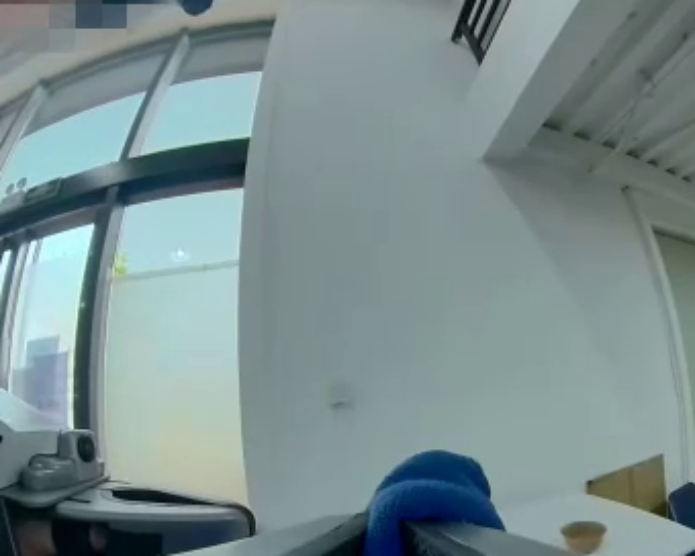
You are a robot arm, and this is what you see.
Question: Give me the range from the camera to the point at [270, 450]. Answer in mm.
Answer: Approximately 972 mm.

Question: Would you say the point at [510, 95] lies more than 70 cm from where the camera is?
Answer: Yes.

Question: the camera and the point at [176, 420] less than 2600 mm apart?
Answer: Yes.

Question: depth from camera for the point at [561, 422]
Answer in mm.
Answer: Approximately 1043 mm.

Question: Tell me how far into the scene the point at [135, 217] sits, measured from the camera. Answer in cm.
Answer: Approximately 177.8 cm.

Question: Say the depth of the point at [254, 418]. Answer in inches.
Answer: Approximately 39.9 in.

